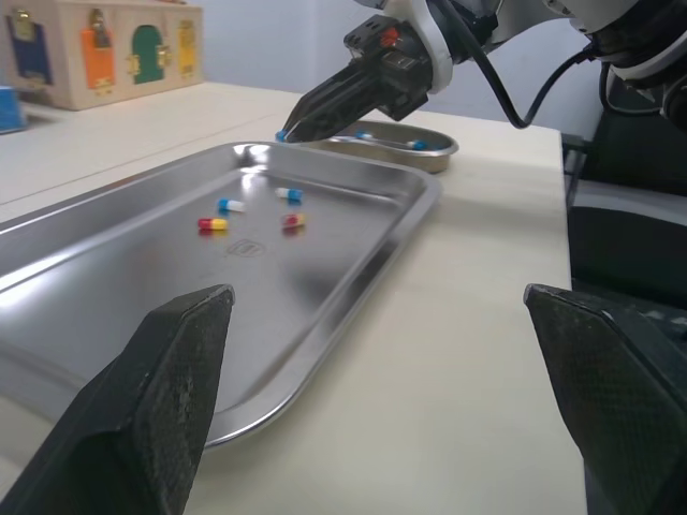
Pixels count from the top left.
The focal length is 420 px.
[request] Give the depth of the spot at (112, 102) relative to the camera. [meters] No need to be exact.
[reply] Roughly 0.60 meters.
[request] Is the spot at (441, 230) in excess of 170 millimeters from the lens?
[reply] yes
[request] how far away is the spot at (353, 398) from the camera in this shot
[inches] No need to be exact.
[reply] About 7 inches.
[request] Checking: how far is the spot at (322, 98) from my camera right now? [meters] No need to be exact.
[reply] Its depth is about 0.29 meters.
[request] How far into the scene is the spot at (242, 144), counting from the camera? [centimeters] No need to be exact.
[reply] Maybe 39 centimeters.
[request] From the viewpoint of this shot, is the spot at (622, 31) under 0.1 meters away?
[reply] no
